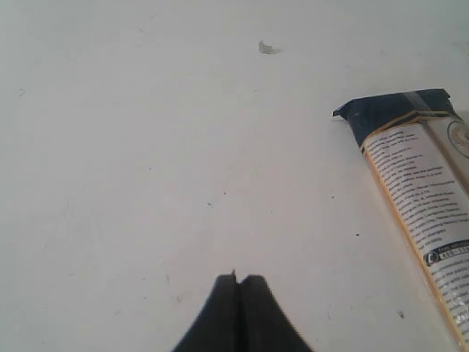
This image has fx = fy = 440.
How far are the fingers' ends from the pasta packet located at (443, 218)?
Estimated at 19 centimetres.
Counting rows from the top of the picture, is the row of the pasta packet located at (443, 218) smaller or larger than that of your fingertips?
The row number is smaller for the pasta packet located at (443, 218).
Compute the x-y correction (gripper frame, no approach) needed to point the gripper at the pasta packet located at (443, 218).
The gripper should go 12 centimetres right and 4 centimetres down.
